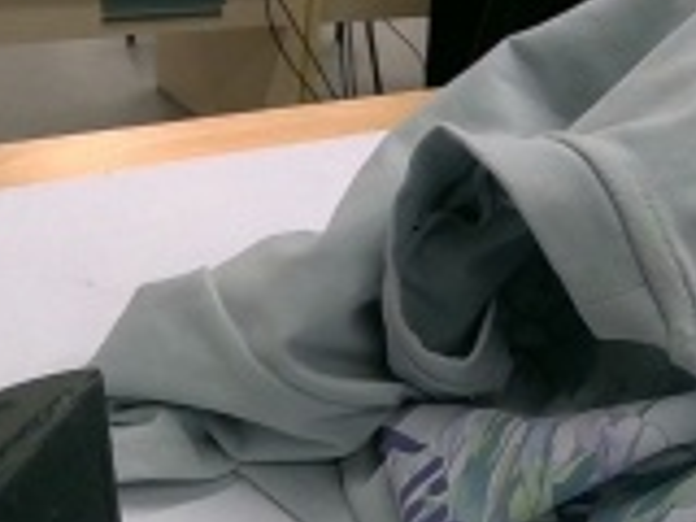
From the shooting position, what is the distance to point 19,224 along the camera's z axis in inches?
17.60

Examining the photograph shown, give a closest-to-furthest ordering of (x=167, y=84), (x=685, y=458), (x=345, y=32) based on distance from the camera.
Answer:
1. (x=685, y=458)
2. (x=345, y=32)
3. (x=167, y=84)

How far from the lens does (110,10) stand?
4.963ft

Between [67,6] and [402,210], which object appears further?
[67,6]

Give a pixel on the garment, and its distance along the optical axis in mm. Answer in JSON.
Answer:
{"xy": [576, 415], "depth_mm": 241}

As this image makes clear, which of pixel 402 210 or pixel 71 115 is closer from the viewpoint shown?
pixel 402 210

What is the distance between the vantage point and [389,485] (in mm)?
285

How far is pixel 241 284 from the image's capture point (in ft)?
0.965

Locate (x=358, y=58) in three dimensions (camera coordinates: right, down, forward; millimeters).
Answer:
(27, -379, 1837)

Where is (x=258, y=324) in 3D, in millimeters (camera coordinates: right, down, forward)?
(-26, 19, 285)

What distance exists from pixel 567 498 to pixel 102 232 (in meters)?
0.282

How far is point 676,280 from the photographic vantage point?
207 mm

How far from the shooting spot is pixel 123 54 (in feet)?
7.526

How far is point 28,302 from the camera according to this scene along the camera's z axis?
0.396 m

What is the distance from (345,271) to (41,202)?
238mm

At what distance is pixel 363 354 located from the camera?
28.8 cm

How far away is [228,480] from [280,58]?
1.441m
